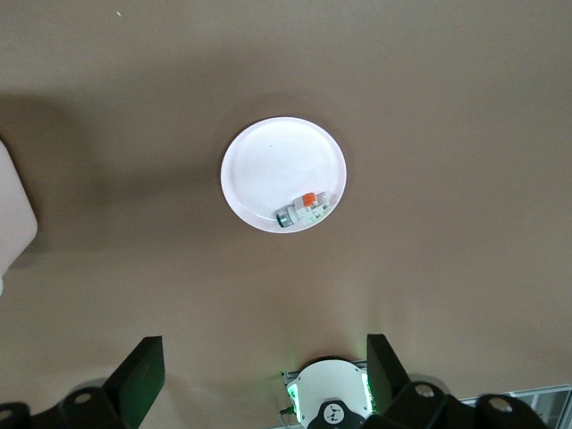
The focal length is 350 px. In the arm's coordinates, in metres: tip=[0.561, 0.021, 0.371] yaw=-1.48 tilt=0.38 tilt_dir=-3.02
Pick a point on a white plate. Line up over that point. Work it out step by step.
White plate: at (284, 158)
Spot straight below the gripper: (273, 133)
Gap right in the image ~ 0.016 m
Gap up in the image ~ -0.039 m
Image right, in the arm's axes = (cos(yaw), sin(yaw)) = (cos(-1.48), sin(-1.48)) = (0.091, -0.996)
Image up, in the arm's axes = (-sin(yaw), cos(yaw)) = (0.996, 0.091)
Move = gap right * image right + gap up * image up = 0.016 * (0.091, -0.996) + (-0.039) * (0.996, 0.091) = (-0.037, -0.019) m
New position = tip + move = (0.561, 0.021) + (-0.037, -0.019) = (0.524, 0.002) m
Distance to move = sqrt((-0.037)**2 + (-0.019)**2) = 0.042 m
Lined up before moving (within 0.02 m)? 0.042 >= 0.02, so no
